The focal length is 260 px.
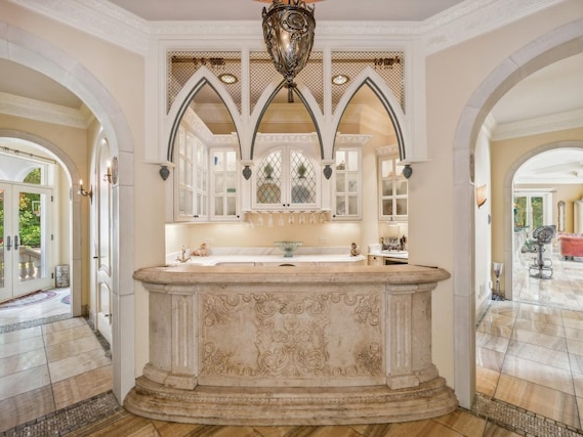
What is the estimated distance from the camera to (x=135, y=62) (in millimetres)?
1925

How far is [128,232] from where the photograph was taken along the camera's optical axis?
1873 mm

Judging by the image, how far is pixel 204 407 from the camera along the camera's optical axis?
1.70 metres

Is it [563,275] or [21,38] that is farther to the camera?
[563,275]

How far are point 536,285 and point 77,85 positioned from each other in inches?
300

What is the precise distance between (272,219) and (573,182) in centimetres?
1216

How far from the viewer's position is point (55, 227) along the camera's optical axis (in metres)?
5.25

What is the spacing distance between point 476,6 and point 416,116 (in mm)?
746

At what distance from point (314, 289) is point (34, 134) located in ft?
13.6

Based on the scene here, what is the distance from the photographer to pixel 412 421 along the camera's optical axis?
5.56ft

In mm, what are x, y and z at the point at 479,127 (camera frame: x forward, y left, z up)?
(1905, -1355, 660)

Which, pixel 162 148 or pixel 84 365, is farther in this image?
pixel 84 365

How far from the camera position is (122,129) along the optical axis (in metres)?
1.86

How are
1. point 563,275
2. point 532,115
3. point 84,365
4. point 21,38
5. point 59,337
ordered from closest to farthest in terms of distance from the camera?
point 21,38 → point 84,365 → point 59,337 → point 532,115 → point 563,275

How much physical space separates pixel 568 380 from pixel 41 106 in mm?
6329

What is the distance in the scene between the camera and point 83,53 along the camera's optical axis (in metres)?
1.75

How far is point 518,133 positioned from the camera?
4.26m

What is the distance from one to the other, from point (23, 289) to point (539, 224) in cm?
1614

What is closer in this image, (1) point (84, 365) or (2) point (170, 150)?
(2) point (170, 150)

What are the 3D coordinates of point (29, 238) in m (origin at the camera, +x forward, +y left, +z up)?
(4.95, 4.99, -0.39)

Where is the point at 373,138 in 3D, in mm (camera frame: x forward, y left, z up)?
(4392, -1368, 1338)

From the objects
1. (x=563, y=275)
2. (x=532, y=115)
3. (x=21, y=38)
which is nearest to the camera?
(x=21, y=38)

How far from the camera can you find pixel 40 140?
3402 millimetres
